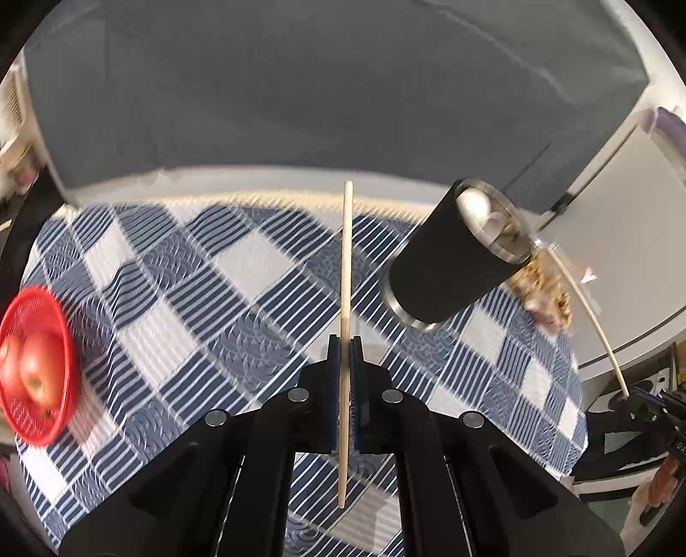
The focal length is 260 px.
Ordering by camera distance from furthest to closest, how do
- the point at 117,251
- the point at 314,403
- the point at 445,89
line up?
the point at 445,89 > the point at 117,251 > the point at 314,403

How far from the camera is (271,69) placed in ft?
0.801

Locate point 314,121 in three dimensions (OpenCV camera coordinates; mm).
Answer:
(-40, -229, 333)

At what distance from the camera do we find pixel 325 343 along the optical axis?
28.1 cm

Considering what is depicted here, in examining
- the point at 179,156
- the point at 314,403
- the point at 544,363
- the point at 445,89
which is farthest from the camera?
the point at 544,363

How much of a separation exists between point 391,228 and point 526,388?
34.6cm

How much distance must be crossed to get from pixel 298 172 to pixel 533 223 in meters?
0.732

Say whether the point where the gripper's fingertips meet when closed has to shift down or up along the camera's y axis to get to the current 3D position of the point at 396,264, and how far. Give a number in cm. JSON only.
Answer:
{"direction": "up", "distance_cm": 5.2}

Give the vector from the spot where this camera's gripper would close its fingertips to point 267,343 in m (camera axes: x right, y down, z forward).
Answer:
(-0.079, 0.033, 0.133)

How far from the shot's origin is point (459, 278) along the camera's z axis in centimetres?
24.0

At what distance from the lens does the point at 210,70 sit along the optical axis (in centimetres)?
22.0

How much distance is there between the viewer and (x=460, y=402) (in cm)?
28.8

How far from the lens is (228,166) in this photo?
14.49 inches

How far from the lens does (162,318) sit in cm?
23.7

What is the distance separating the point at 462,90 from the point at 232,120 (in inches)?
13.54

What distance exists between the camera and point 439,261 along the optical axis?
24.1 cm

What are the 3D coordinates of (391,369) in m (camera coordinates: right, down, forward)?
(0.055, 0.103, 0.287)

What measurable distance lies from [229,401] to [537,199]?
810 millimetres

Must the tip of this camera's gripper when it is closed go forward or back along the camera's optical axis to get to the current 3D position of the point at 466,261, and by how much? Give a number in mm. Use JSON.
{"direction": "forward", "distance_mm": 92}

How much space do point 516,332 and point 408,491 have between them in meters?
0.434

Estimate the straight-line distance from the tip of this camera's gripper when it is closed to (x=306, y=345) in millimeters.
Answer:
154

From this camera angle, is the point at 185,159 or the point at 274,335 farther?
the point at 185,159

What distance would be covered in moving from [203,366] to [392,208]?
35.1 centimetres

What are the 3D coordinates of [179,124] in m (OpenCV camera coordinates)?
(-0.234, -0.221, 0.277)

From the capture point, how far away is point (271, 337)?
26.8 cm

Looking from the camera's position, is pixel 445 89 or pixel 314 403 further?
pixel 445 89

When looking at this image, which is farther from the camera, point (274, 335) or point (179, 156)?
point (179, 156)
